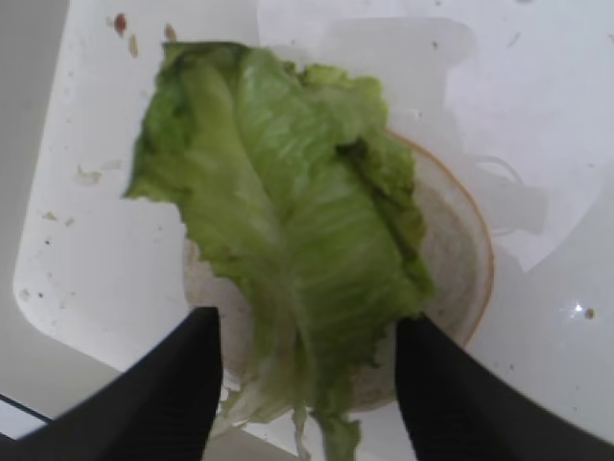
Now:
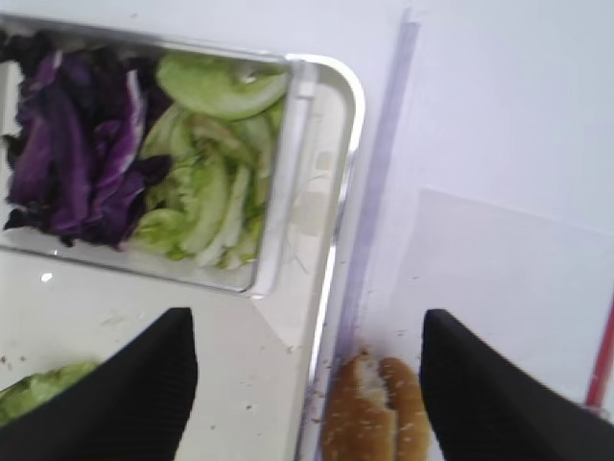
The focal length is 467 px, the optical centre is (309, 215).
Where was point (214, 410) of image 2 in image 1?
[596, 281]
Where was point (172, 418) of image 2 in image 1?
on the gripper
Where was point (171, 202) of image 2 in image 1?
out of view
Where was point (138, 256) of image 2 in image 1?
out of view
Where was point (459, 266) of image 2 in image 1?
out of view
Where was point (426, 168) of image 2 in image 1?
out of view
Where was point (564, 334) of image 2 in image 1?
out of view
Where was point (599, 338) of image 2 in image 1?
out of view
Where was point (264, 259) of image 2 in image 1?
out of view
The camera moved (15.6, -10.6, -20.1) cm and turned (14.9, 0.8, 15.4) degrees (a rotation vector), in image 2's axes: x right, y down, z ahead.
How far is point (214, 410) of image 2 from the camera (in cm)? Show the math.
In image 1: (596, 281)
Lens distortion: small
Without the rotation = (596, 281) rotated by (-14.9, -0.8, -15.4) degrees = (625, 325)
Shift in x = 625 - 214 = 411 px
Pixels from centre = 625 - 309 = 316 px
Depth = (focal length * move right - pixels from centre * move ahead) / shift = (467 * 15.6 - 316 * (-20.1)) / 411 = (7285.2 - (-6351.6)) / 411 = 13636.8 / 411 = 33.2 cm
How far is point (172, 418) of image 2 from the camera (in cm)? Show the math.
In image 1: it moves with the camera, so can't triangulate
Estimated depth: about 10.3 cm
